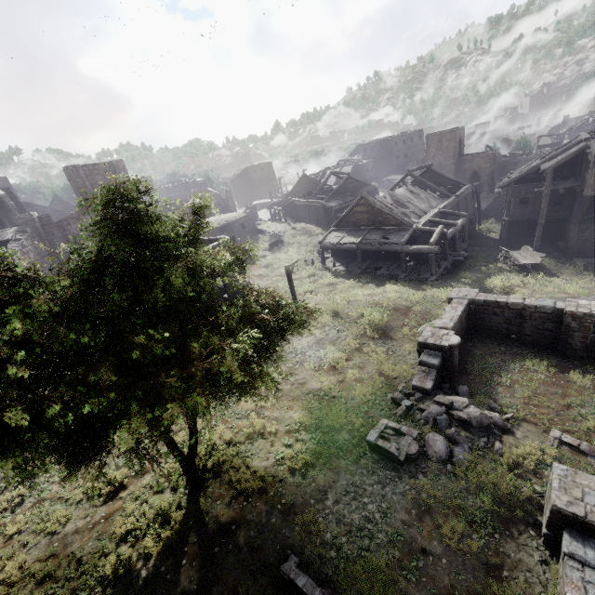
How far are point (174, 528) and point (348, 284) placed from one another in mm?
20167

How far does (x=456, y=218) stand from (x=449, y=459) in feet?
90.8

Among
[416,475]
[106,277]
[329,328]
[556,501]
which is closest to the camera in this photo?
[106,277]

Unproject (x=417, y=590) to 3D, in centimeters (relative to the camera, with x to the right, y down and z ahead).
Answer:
(295, 718, 729)

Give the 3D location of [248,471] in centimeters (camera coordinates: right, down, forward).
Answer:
(-171, 611, 1042)

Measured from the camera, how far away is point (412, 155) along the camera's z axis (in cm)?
6569

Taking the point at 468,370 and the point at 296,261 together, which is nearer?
the point at 468,370

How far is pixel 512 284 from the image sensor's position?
71.7 ft

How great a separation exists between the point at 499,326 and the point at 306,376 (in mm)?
10811

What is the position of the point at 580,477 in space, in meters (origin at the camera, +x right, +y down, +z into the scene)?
(7.16, 4.55, 7.53)

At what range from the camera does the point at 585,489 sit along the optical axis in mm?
7277

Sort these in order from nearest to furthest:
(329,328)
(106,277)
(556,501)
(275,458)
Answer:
1. (106,277)
2. (556,501)
3. (275,458)
4. (329,328)

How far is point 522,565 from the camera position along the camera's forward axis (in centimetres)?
748

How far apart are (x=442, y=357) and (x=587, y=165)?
21560mm

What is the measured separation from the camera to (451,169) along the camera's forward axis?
5088 centimetres

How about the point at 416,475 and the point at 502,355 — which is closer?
the point at 416,475

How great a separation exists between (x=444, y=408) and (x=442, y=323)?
4530 mm

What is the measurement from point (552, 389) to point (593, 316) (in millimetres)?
3842

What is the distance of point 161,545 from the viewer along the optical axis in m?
8.57

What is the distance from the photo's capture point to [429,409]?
38.2 ft

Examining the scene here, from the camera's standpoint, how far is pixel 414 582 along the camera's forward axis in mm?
7434

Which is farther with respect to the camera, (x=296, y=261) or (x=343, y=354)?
(x=296, y=261)

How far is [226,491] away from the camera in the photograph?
396 inches
